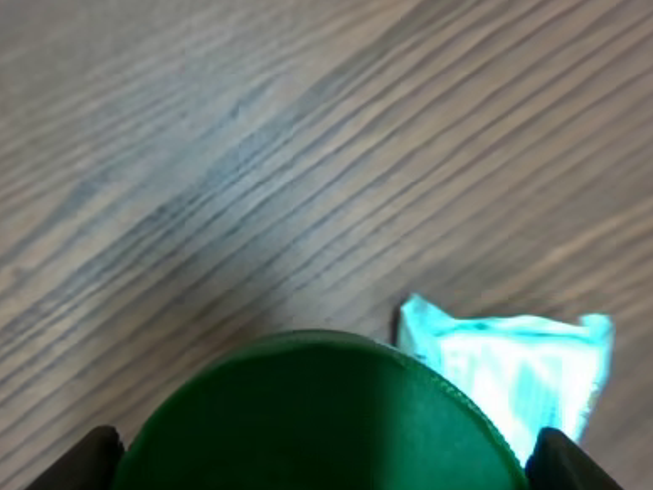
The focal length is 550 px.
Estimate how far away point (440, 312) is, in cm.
20.4
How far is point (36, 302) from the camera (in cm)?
20.5
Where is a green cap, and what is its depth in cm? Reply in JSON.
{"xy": [317, 462], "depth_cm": 7.7}
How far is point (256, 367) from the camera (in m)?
0.08
